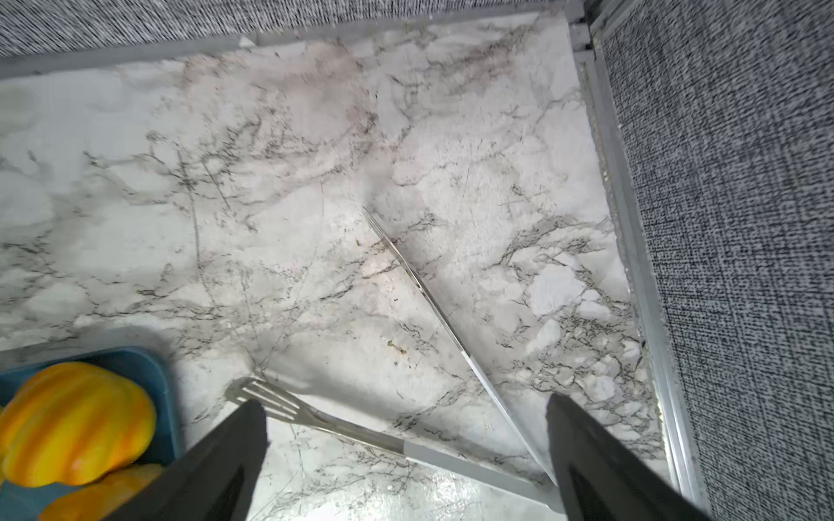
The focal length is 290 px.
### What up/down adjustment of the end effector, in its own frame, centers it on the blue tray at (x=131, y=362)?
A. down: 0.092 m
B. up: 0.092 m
A.

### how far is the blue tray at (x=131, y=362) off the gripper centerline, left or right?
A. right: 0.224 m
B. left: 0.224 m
B.

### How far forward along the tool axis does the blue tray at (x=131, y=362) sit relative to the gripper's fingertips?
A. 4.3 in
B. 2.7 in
A.

